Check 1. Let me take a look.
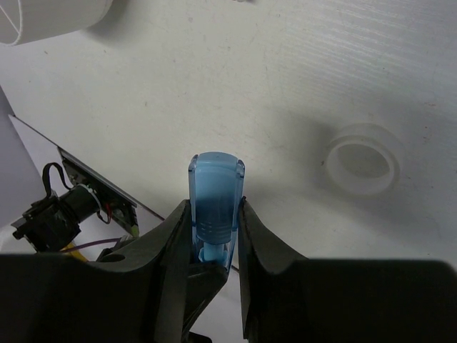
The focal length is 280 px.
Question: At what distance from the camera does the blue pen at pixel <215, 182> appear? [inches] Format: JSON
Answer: {"value_in": 5.2}

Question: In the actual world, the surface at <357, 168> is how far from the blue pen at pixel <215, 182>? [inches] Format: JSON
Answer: {"value_in": 5.1}

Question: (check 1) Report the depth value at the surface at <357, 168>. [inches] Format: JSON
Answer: {"value_in": 8.2}

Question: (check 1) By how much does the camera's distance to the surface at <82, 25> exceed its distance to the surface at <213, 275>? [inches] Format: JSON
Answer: {"value_in": 3.2}

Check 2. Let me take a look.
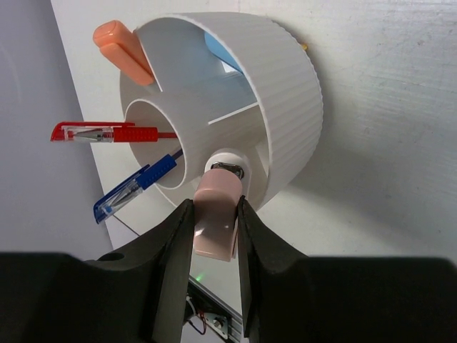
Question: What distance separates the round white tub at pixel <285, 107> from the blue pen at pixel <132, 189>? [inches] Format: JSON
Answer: {"value_in": 4.4}

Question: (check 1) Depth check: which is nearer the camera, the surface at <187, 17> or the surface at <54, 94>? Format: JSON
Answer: {"value": "surface at <187, 17>"}

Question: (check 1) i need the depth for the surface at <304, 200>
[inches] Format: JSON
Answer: {"value_in": 10.1}

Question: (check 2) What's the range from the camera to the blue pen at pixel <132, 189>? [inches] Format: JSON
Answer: {"value_in": 7.4}

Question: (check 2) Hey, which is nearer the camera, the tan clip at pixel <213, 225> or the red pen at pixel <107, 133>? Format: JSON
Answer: {"value": "tan clip"}

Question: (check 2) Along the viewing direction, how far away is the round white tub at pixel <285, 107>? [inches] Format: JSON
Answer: {"value_in": 6.2}

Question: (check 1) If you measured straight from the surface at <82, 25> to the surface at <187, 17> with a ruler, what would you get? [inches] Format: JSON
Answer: {"value_in": 3.6}

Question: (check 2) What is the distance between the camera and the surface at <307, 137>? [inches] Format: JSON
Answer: {"value_in": 7.2}

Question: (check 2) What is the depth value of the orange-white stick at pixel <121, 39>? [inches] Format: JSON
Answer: {"value_in": 6.7}

